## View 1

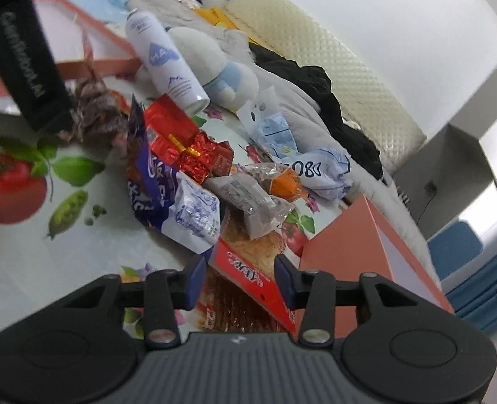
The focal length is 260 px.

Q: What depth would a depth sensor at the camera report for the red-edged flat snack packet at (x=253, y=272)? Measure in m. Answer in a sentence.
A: From the viewpoint of this photo, the red-edged flat snack packet at (x=253, y=272) is 0.213m away.
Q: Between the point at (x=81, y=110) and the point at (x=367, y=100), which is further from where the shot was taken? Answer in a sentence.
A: In terms of distance to the camera, between the point at (x=367, y=100) and the point at (x=81, y=110) the larger belongs to the point at (x=367, y=100).
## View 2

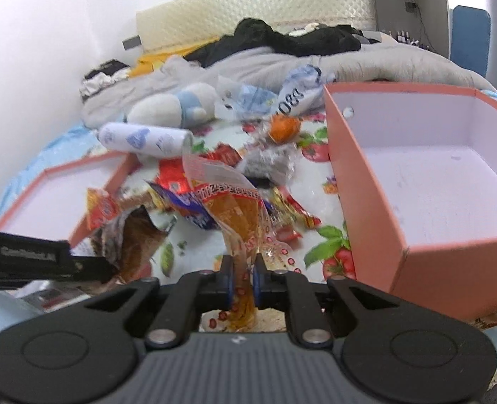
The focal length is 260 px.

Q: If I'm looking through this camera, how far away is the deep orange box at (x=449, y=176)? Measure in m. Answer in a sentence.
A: The distance between the lens and the deep orange box at (x=449, y=176) is 0.317m.
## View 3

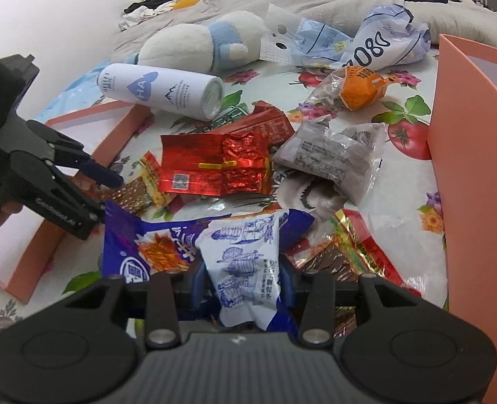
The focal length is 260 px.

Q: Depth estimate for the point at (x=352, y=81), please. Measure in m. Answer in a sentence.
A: From the lens, the point at (x=352, y=81) is about 0.240m away.
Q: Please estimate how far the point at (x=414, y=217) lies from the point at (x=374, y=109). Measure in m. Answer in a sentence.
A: A straight line from the point at (x=414, y=217) to the point at (x=374, y=109) would be 0.153m long.
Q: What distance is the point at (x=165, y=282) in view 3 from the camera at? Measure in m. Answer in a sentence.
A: The scene depth at the point at (x=165, y=282) in view 3 is 0.084m.
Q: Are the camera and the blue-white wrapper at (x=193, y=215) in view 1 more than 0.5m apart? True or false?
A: false
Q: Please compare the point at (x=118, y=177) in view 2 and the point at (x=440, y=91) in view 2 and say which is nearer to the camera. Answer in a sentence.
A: The nearer to the camera, of the point at (x=118, y=177) in view 2 and the point at (x=440, y=91) in view 2, is the point at (x=440, y=91) in view 2.
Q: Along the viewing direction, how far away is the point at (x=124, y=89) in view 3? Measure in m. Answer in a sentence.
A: Seen from the camera, the point at (x=124, y=89) in view 3 lies at a depth of 0.315m.
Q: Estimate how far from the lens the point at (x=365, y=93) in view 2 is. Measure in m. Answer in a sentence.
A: The depth of the point at (x=365, y=93) in view 2 is 0.359m.
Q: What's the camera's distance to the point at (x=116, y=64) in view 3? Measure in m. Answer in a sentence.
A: From the lens, the point at (x=116, y=64) in view 3 is about 0.328m away.
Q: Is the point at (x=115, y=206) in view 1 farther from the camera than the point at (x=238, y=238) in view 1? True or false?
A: false
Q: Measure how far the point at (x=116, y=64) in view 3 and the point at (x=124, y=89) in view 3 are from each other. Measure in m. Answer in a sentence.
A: Taking depth into account, the point at (x=116, y=64) in view 3 and the point at (x=124, y=89) in view 3 are 0.063m apart.
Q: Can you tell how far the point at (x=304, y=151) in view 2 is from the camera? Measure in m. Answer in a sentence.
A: The camera is separated from the point at (x=304, y=151) in view 2 by 0.443m.
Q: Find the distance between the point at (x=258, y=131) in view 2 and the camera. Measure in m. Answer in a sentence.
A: The photo places the point at (x=258, y=131) in view 2 at a depth of 0.467m.
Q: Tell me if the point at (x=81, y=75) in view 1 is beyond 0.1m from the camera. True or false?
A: true
